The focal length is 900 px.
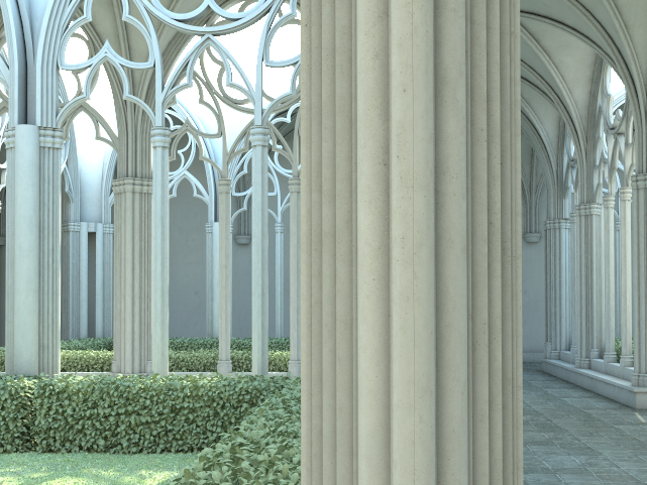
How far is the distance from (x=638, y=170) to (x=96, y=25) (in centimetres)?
979

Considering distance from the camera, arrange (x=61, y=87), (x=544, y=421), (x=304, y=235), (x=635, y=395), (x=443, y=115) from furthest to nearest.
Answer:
1. (x=61, y=87)
2. (x=635, y=395)
3. (x=544, y=421)
4. (x=304, y=235)
5. (x=443, y=115)

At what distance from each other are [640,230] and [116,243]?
930cm

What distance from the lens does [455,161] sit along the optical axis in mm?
2668

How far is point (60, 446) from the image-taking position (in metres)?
10.3

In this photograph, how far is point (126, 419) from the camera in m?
10.2

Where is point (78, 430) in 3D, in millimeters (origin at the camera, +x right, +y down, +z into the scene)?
(-2846, 2180, 10350)

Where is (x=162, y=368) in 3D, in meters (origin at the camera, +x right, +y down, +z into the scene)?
(-2.05, 1.61, 11.36)

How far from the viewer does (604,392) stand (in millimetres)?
17316

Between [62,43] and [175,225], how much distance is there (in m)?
17.5

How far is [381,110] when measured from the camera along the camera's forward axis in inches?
106

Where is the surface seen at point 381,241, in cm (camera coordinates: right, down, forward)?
(17, 0, 265)

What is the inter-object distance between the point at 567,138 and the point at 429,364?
848 inches

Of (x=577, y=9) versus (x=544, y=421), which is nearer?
(x=544, y=421)

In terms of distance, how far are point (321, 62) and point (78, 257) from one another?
882 inches

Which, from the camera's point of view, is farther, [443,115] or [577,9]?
[577,9]

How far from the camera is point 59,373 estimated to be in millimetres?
11500

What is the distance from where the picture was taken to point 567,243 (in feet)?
77.1

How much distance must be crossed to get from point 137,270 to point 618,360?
10.2 m

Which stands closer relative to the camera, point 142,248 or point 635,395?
point 635,395

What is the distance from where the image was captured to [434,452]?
255cm

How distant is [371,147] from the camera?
2.68 meters

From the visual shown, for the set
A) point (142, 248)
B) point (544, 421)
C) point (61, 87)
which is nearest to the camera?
point (544, 421)
